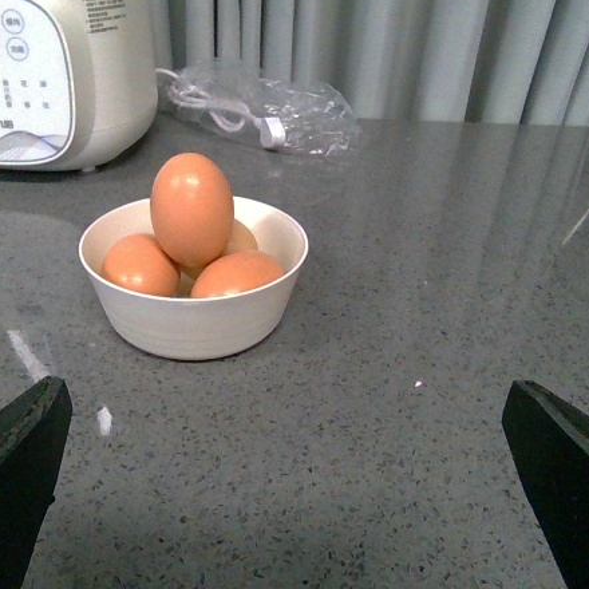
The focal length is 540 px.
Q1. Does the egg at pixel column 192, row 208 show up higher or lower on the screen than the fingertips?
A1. higher

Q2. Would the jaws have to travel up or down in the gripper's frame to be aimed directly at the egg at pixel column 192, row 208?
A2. down

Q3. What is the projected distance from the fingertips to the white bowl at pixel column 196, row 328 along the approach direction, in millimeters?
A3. 124 millimeters

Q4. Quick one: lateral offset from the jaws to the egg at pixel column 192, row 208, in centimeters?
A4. left by 2.9 centimeters

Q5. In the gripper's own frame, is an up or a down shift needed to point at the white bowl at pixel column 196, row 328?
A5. down

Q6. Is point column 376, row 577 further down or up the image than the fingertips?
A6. down

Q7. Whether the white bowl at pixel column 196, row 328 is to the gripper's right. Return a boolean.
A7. false

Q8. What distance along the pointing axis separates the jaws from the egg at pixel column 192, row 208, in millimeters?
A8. 164 millimeters

